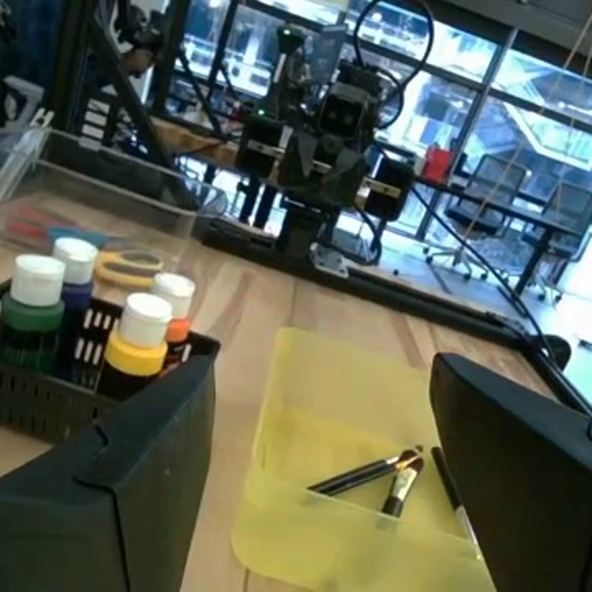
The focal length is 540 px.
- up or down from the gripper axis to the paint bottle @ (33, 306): Down.
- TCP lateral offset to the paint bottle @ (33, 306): Left: 6 inches.
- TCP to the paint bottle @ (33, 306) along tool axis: 7 inches.
